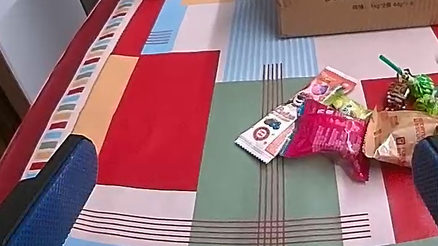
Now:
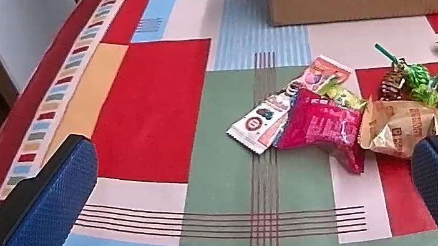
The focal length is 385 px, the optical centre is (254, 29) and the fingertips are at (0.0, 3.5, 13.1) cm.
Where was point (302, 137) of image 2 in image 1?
[308, 146]
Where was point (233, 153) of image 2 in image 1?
[241, 162]
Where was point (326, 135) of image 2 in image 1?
[332, 144]
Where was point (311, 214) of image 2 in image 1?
[316, 221]
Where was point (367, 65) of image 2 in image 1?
[373, 76]
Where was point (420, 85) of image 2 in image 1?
[425, 95]
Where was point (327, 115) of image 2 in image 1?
[333, 124]
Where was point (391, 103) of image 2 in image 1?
[396, 113]
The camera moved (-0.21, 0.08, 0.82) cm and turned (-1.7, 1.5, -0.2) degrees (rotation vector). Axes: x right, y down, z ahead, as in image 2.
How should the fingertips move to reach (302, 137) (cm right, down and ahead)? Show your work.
Same point in image 1: (308, 146)
Lens distortion: small
Without the rotation = (308, 146) rotated by (1.7, -1.5, 0.2) degrees = (297, 133)
Disparity in x = 297 - 302 = -5 px, too small to triangulate
Estimated depth ≈ 27.9 cm
Right of the camera ≈ 3.6 cm
Down from the camera ≈ 8.0 cm
From the fingertips = (right, down, depth) - fingertips = (3.6, 8.0, 27.9) - (0.0, 3.5, 13.1) = (3.6, 4.5, 14.8) cm
Is that point where the fingertips would close? no
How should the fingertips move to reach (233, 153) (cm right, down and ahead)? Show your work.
Same point in image 1: (241, 162)
Lens distortion: small
Without the rotation = (241, 162) rotated by (1.7, -1.5, 0.2) degrees = (231, 149)
Disparity in y = 149 - 153 = -4 px, too small to triangulate
Estimated depth ≈ 29.7 cm
Right of the camera ≈ -1.6 cm
Down from the camera ≈ 9.9 cm
From the fingertips = (right, down, depth) - fingertips = (-1.6, 9.9, 29.7) - (0.0, 3.5, 13.1) = (-1.6, 6.4, 16.6) cm
Is that point where the fingertips would close? no
